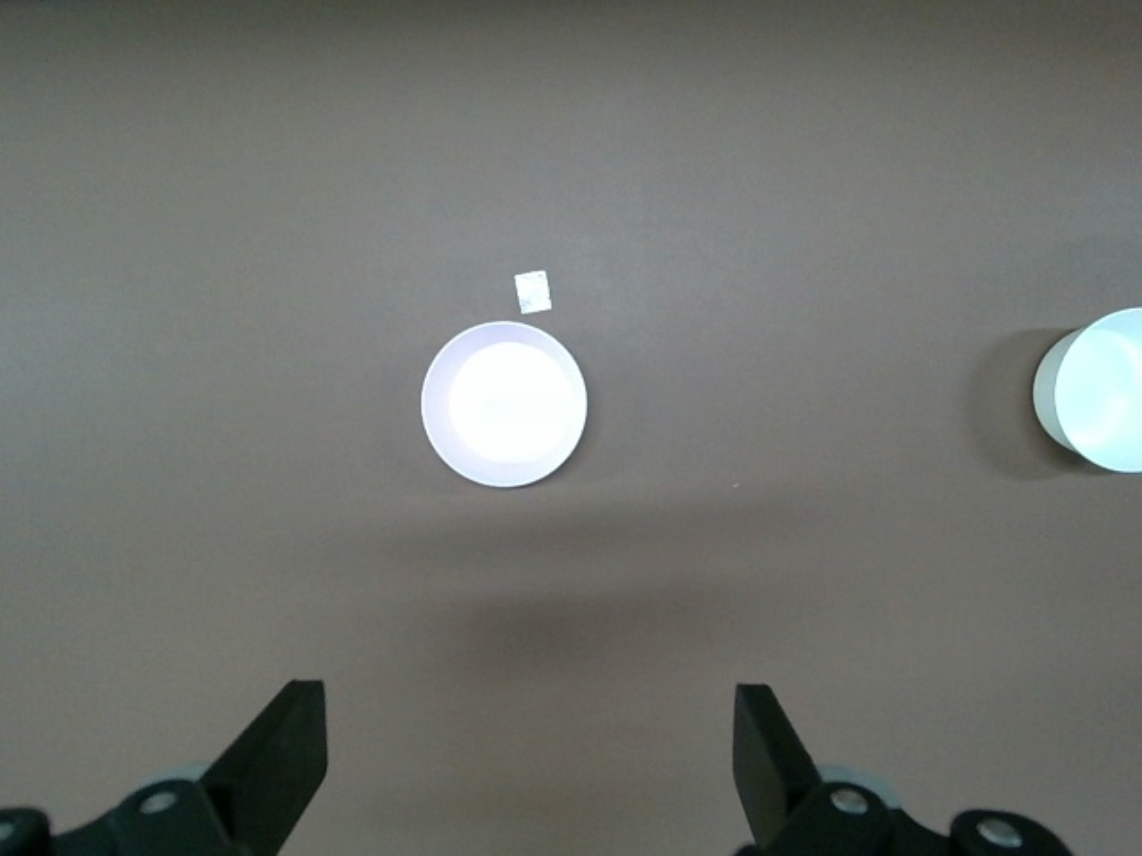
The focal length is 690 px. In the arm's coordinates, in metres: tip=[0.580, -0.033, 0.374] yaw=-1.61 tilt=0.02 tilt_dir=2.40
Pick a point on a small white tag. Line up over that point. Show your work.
Small white tag: pixel (530, 291)
Where the gripper would land: (571, 463)
Offset right in the image ~ -0.028 m
Offset up in the image ~ 0.134 m
Image right, in the arm's axes = (cos(yaw), sin(yaw)) = (cos(-1.61), sin(-1.61)) = (-0.039, -0.999)
Image up, in the arm's axes = (-sin(yaw), cos(yaw)) = (0.999, -0.039)
Move = offset right * image right + offset up * image up = -0.028 * (-0.039, -0.999) + 0.134 * (0.999, -0.039) = (0.135, 0.023) m
Target = tip + move = (0.580, -0.033) + (0.135, 0.023) = (0.715, -0.010) m
Length of the move = sqrt(0.135**2 + 0.023**2) = 0.137 m
Lined up to begin with (within 0.02 m)? 0.137 >= 0.02, so no
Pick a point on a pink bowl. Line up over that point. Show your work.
Pink bowl: pixel (505, 407)
Where the gripper would land: (571, 463)
Offset right in the image ~ -0.051 m
Offset up in the image ~ 0.045 m
Image right, in the arm's axes = (cos(yaw), sin(yaw)) = (cos(-1.61), sin(-1.61)) = (-0.039, -0.999)
Image up, in the arm's axes = (-sin(yaw), cos(yaw)) = (0.999, -0.039)
Move = offset right * image right + offset up * image up = -0.051 * (-0.039, -0.999) + 0.045 * (0.999, -0.039) = (0.047, 0.049) m
Target = tip + move = (0.580, -0.033) + (0.047, 0.049) = (0.627, 0.016) m
Length of the move = sqrt(0.047**2 + 0.049**2) = 0.068 m
Lined up to begin with (within 0.02 m)? 0.068 >= 0.02, so no
